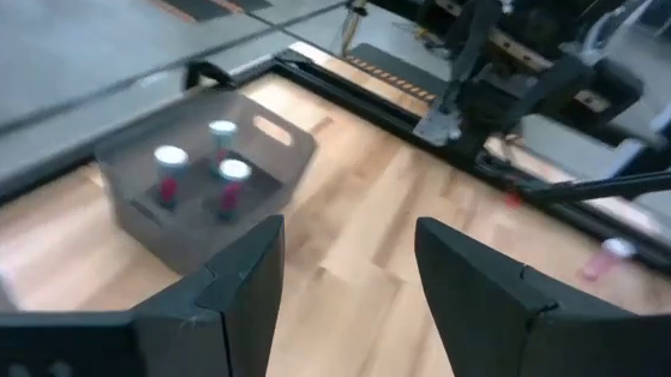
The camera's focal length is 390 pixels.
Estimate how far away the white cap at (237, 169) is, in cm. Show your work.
Physical span ≈ 3.0 cm
Endpoints: (220, 169), (250, 169)
Span in the image = 250 − 220 = 30 px
Distance = focal length × physical span / span in the image = 390 × 3.0 / 30 = 39.0 cm
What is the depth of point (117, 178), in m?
0.34
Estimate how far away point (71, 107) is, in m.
1.84
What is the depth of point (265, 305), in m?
0.08
